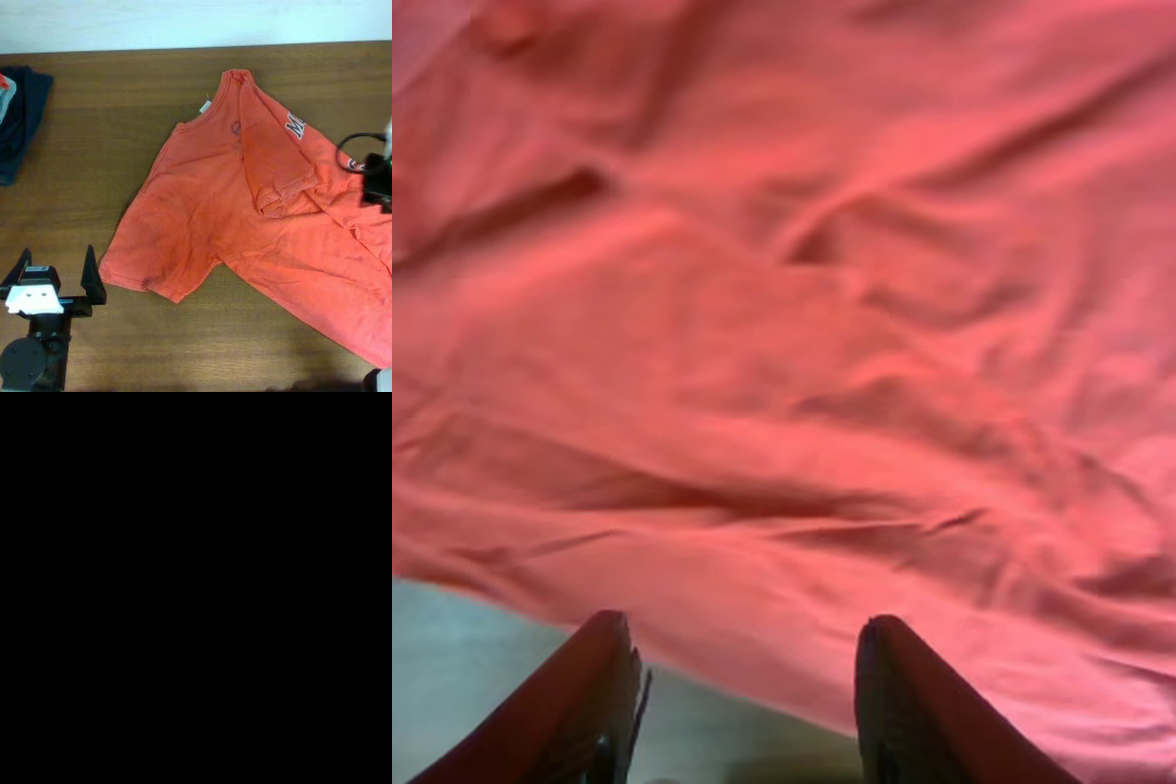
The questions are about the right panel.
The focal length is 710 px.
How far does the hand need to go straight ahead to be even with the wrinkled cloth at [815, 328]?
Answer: About 5.9 inches along the axis.
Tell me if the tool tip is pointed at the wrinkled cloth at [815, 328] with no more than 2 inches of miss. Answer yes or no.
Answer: Yes.
